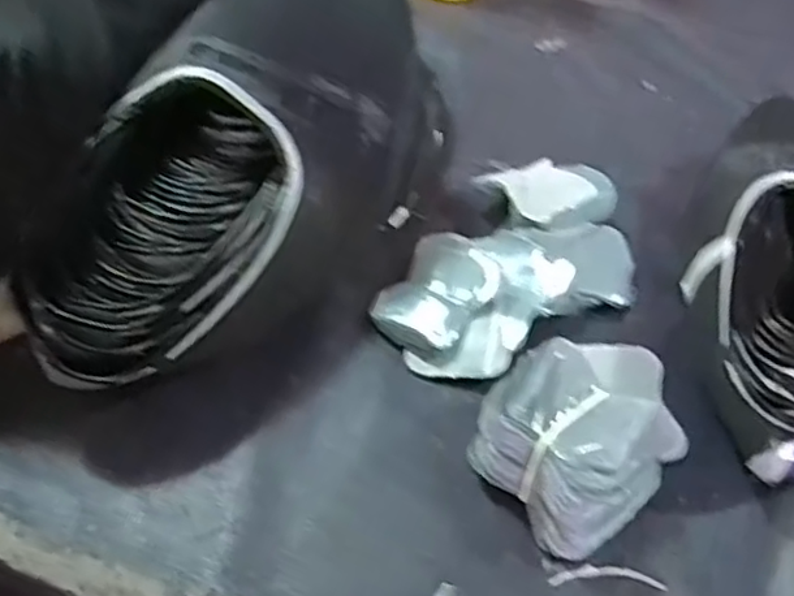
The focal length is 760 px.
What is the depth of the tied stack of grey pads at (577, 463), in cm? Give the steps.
Endpoints: (494, 488), (652, 353)
Real size ≈ 10.4 cm
Size in the image = √((652 − 494)² + (488 − 353)²) = 208 px
Distance from the camera = focal length × real size ÷ size in the image = 760 × 10.4 ÷ 208 = 38.0 cm
